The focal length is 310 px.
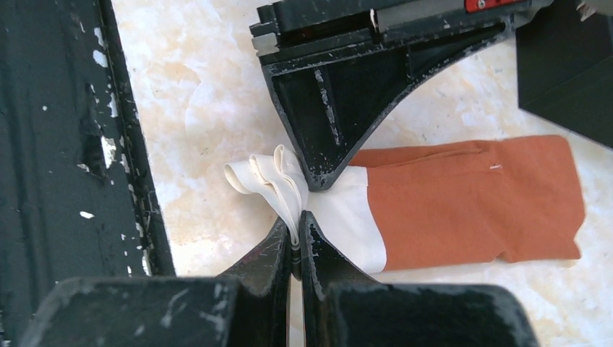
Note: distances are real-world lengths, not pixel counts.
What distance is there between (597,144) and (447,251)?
231 mm

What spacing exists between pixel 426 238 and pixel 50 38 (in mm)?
261

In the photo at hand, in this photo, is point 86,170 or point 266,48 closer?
point 266,48

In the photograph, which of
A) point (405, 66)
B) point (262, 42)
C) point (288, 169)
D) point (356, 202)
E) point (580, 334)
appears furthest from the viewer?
point (580, 334)

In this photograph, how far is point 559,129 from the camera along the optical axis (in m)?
0.295

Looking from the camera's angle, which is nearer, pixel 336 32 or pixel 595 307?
pixel 336 32

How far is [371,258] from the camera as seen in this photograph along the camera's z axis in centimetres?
19.0

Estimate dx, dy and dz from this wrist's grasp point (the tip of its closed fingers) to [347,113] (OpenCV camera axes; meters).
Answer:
(0.024, -0.051, 0.006)

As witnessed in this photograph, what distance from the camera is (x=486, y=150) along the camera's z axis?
24.0 centimetres

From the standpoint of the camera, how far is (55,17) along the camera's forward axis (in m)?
0.185

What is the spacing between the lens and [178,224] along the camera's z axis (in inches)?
6.75

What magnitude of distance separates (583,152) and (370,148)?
0.230 meters

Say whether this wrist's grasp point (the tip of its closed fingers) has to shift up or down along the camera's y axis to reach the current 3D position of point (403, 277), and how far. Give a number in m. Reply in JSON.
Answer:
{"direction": "down", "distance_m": 0.045}

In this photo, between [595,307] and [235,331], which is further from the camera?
[595,307]

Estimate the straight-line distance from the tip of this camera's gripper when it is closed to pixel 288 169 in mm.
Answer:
26

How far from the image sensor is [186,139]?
188mm

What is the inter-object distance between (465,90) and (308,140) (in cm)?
18.5

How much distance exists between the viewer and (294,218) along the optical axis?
0.134 m

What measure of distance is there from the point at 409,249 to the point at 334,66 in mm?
125

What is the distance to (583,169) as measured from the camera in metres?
0.287

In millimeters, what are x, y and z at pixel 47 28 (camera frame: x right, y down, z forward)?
(-153, -86, 182)

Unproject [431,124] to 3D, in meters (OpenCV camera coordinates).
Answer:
(0.100, -0.041, 0.249)

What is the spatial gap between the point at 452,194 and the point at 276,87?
15.2cm

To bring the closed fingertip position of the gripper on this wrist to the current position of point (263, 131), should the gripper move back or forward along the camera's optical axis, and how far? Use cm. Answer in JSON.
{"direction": "forward", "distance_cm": 5.5}

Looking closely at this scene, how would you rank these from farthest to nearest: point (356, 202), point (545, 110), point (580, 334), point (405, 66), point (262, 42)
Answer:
1. point (545, 110)
2. point (580, 334)
3. point (356, 202)
4. point (405, 66)
5. point (262, 42)

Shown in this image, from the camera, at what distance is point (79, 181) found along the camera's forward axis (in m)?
0.162

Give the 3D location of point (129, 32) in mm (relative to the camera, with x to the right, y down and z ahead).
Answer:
(-114, -92, 199)
